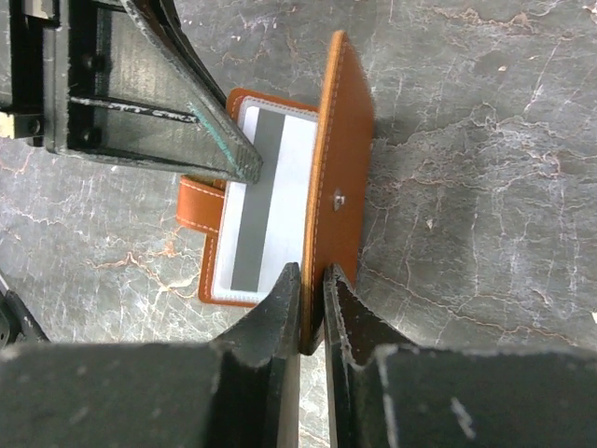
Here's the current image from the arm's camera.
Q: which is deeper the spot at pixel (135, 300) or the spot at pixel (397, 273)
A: The spot at pixel (135, 300), by depth.
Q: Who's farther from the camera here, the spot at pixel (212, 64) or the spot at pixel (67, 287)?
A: Farther: the spot at pixel (67, 287)
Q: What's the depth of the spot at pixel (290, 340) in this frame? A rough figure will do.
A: Maybe 8 cm.
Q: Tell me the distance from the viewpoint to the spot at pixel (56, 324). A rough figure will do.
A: The depth is 35 cm.
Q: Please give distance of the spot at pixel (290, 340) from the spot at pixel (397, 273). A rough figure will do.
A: Approximately 12 cm.
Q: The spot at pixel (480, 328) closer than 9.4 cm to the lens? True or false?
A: false
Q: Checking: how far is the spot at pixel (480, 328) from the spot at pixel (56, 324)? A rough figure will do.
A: Around 34 cm.
